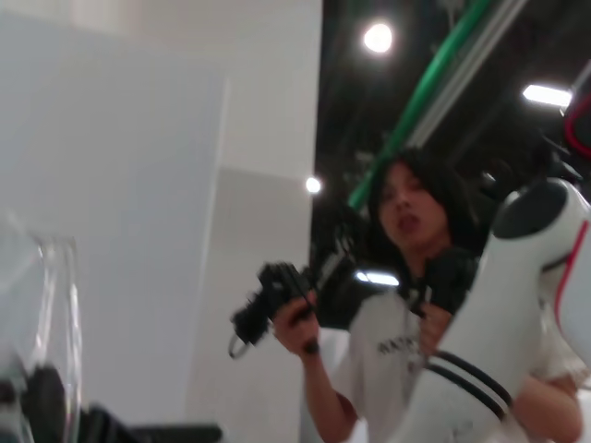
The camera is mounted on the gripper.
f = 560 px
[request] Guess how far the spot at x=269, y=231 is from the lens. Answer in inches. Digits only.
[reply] 81.3
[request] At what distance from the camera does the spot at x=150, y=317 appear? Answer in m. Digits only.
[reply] 0.790
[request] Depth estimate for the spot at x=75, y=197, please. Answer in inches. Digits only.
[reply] 32.9
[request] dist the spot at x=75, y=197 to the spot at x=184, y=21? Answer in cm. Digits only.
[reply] 175.2
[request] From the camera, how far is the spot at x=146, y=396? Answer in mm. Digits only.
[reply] 746
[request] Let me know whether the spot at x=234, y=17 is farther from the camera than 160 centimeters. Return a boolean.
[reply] True
